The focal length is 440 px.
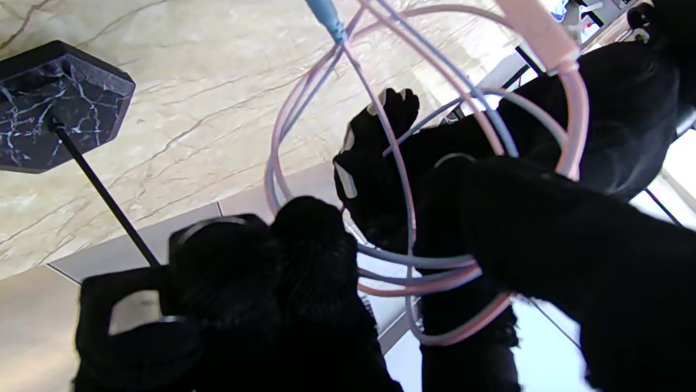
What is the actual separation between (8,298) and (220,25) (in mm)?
341

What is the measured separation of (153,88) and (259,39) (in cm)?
8.6

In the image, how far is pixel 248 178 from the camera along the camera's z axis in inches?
21.78

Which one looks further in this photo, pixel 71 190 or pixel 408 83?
pixel 408 83

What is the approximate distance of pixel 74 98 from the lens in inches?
9.67

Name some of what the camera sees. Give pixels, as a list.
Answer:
- blue-sleeved jack plug (322, 5)

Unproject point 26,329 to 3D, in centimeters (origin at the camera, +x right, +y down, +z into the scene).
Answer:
(-30.8, 12.8, 41.3)

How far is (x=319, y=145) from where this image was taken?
2.099 ft

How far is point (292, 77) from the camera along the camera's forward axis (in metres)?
0.418

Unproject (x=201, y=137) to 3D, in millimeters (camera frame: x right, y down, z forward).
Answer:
(-133, -53, 399)

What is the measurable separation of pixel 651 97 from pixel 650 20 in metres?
0.053

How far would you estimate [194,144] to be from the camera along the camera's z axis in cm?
40.2

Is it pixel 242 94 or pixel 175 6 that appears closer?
pixel 175 6

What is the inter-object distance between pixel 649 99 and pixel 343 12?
0.915ft

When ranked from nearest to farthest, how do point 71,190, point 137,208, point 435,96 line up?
point 71,190, point 137,208, point 435,96

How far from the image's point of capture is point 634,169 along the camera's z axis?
16.3 cm

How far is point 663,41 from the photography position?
0.190 m

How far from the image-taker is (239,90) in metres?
0.378
